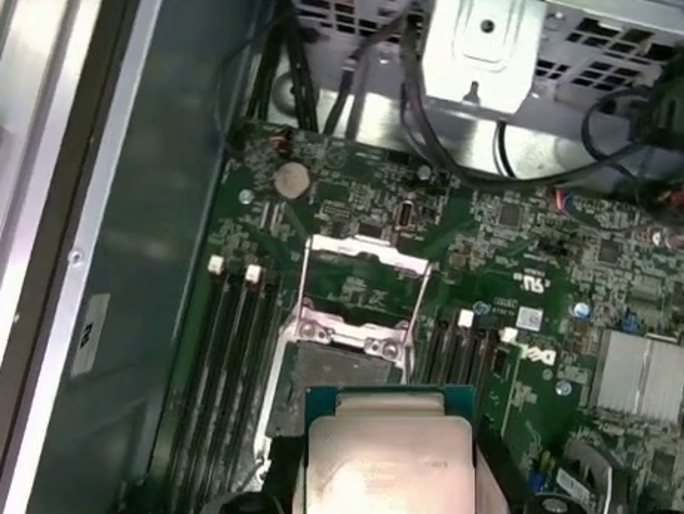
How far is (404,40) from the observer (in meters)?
0.265

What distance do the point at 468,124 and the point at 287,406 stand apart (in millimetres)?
191

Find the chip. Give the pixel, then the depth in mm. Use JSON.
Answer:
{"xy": [386, 486], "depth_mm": 151}

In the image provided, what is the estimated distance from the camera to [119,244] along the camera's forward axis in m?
0.225

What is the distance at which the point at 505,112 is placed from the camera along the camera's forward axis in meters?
0.246

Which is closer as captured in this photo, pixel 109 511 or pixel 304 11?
pixel 109 511

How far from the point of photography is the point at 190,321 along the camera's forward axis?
0.329 m

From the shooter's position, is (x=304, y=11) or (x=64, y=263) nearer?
(x=64, y=263)

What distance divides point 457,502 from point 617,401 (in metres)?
0.199

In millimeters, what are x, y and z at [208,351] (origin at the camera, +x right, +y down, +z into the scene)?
(-73, 51, 328)

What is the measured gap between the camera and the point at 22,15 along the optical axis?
0.360 m

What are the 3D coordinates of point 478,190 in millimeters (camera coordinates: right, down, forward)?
(77, -37, 327)

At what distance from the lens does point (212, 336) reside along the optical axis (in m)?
0.328

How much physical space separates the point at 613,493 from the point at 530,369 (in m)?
0.082

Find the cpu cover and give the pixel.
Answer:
(364, 254)

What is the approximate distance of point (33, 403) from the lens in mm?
181

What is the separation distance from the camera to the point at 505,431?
0.322m

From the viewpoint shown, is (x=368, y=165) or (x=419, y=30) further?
(x=368, y=165)

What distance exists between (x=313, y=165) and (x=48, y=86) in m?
0.175
